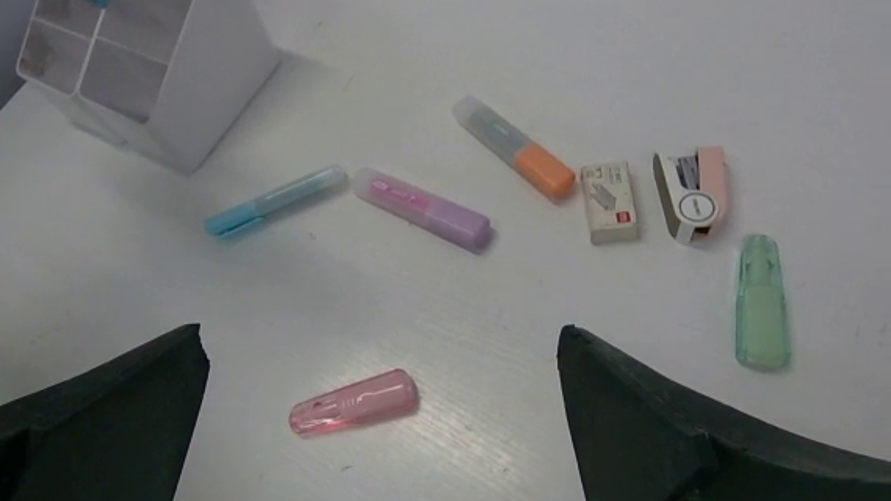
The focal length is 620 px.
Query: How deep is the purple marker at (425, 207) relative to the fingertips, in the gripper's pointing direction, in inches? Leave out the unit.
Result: 9.3
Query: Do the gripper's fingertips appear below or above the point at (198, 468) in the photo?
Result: above
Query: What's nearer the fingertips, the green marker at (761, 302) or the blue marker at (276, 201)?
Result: green marker
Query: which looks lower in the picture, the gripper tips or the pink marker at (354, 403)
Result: the pink marker at (354, 403)
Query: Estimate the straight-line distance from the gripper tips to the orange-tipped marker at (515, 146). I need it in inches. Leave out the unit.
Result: 12.9
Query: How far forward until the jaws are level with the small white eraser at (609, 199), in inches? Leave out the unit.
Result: 8.5
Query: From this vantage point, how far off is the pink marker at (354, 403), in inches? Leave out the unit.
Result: 15.7
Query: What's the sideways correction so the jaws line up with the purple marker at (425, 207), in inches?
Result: right by 0.8
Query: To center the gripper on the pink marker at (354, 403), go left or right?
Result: left
